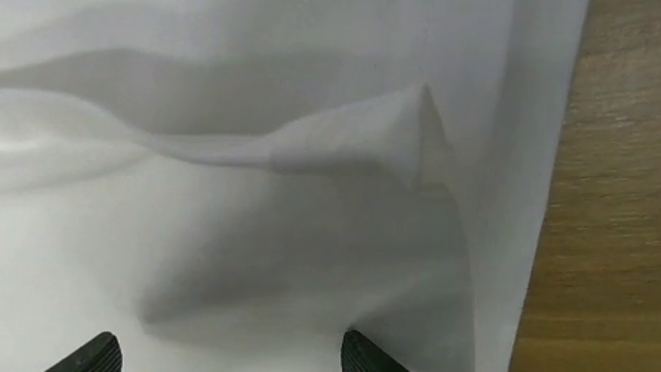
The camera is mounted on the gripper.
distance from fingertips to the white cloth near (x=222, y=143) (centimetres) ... 5
